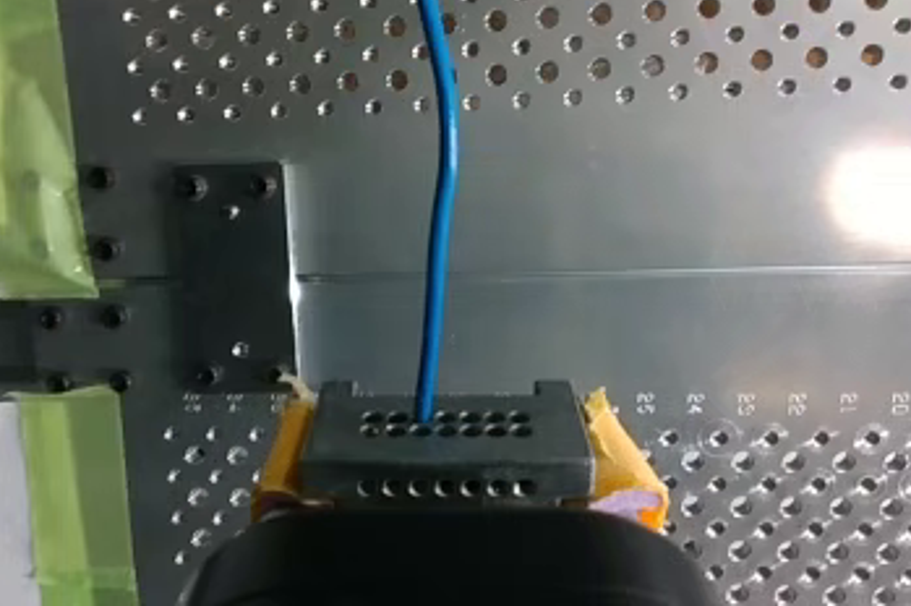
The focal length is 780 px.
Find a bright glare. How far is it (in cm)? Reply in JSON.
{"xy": [891, 197], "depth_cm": 30.4}
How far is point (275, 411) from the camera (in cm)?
35.1
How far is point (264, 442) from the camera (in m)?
0.354
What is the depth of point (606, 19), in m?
0.304
